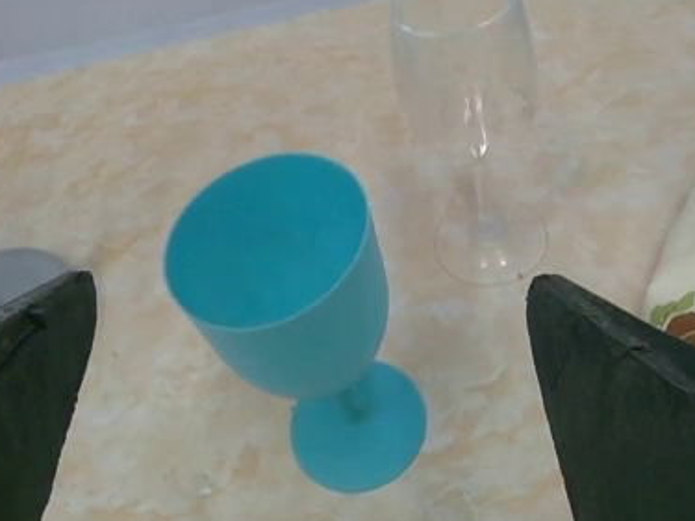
When the spot at pixel (180,97) and the spot at pixel (93,240) are compared by camera distance, the farther is the spot at pixel (180,97).
The spot at pixel (553,514) appears at a camera distance of three hundred fifty-one millimetres.
The spot at pixel (265,512) appears at a camera distance of three hundred eighty-two millimetres.
Along the camera's viewing axis, the spot at pixel (362,468) is three hundred eighty-three millimetres out.
From the look of it, the spot at pixel (447,36) is three hundred six millimetres from the camera.
The spot at pixel (673,132) sits four hundred seventy-three millimetres from the camera.
